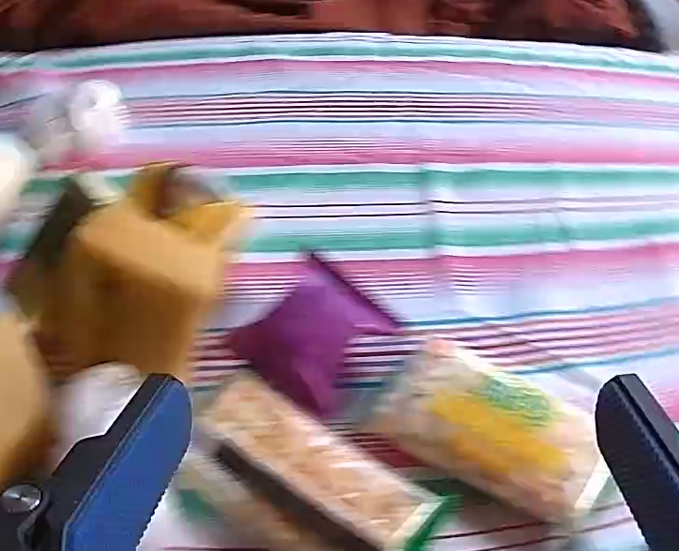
From the camera, how far is the point at column 248, row 258?
1. 14 cm
2. 29 cm
3. 7 cm
4. 62 cm
-> 2
Guess how far the cracker pack at column 311, row 487 is from the lens.
1. 20 cm
2. 124 cm
3. 68 cm
4. 37 cm
-> 1
Please tell me the depth of the tabletop at column 592, row 218 as seen from the camera.
1. 20 cm
2. 31 cm
-> 2
Camera distance of the point at column 677, row 321?
1. 27 cm
2. 9 cm
3. 16 cm
4. 5 cm
-> 1
Would the point at column 145, row 406 be more than 6 cm from the camera in this shot?
1. Yes
2. No
-> 1
